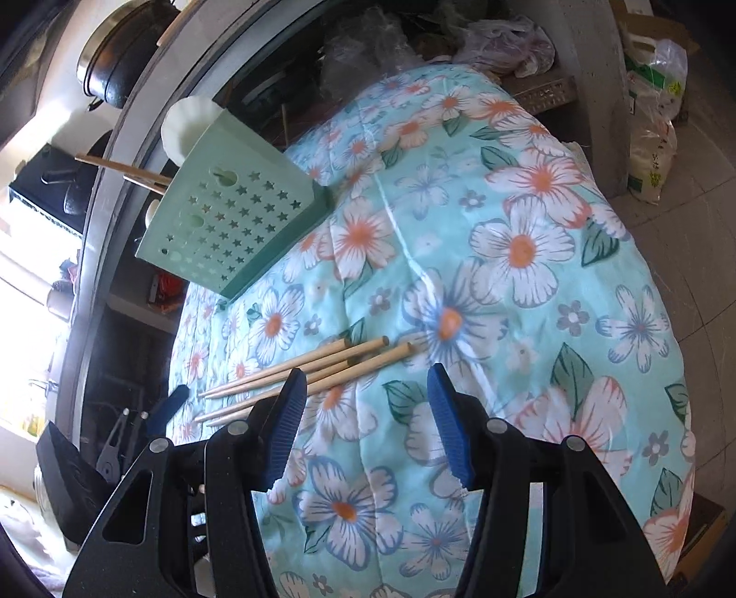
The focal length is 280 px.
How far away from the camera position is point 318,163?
30.9cm

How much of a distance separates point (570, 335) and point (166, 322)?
111.9 centimetres

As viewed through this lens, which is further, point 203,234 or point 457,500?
point 203,234

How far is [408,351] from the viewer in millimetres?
156

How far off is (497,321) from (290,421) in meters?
0.11

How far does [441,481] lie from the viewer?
4.66 inches

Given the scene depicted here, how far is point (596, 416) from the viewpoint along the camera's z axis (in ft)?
0.29

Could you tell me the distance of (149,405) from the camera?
102.0 centimetres

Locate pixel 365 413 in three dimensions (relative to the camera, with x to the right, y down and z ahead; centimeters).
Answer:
(0.0, 6.3, 15.4)

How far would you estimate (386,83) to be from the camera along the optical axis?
319 mm

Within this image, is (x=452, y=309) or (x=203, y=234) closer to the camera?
(x=452, y=309)

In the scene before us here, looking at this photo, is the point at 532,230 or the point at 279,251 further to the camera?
the point at 279,251

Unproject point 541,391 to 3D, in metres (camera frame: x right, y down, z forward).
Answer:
(0.084, 0.042, 0.111)

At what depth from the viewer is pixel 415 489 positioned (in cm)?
12.3

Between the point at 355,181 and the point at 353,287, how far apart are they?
107mm

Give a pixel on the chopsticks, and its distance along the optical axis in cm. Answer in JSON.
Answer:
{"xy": [328, 370], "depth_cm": 17.7}

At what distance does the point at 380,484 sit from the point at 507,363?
0.305 ft

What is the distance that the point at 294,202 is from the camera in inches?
9.69
